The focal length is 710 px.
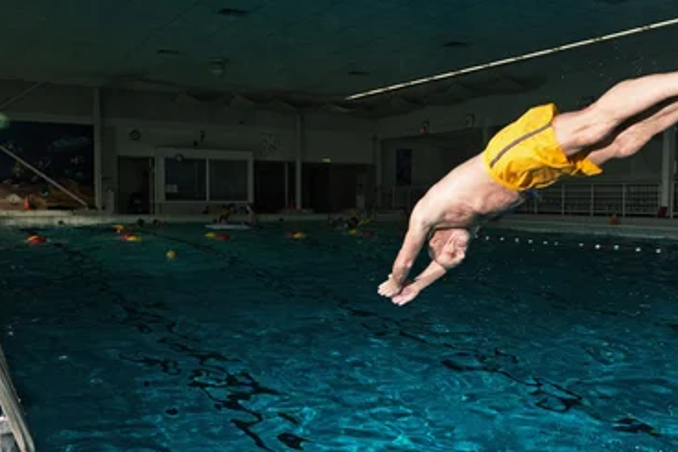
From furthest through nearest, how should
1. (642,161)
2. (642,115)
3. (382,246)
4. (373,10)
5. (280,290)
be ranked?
(642,161) > (382,246) > (373,10) > (280,290) > (642,115)

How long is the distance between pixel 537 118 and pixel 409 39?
12.9m

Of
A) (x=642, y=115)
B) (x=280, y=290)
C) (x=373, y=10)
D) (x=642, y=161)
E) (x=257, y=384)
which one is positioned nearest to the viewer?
(x=642, y=115)

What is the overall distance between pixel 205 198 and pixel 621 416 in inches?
777

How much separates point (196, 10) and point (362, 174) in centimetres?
1553

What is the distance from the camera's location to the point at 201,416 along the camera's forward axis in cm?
429

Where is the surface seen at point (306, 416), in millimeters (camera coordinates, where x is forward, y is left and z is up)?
(4244, 185, -1128)

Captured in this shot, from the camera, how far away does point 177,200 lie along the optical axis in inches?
880

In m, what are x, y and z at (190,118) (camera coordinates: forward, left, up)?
(23.54, 4.69, 3.41)

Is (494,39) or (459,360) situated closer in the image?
(459,360)

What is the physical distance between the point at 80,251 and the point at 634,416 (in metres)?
11.3

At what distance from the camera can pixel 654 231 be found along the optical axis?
14950 millimetres

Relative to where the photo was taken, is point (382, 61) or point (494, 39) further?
point (382, 61)

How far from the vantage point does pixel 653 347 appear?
223 inches

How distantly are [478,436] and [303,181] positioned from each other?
76.1 ft

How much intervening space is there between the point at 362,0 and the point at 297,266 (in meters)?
4.34

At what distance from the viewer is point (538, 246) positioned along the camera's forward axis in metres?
14.4

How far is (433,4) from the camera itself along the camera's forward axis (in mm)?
11453

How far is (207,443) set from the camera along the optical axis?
3.85 m

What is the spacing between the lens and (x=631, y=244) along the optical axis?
14.1 meters

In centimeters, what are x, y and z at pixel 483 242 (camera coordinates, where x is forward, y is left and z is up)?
(1555, -322, -37)

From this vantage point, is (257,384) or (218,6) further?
(218,6)

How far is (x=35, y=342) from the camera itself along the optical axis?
612 centimetres
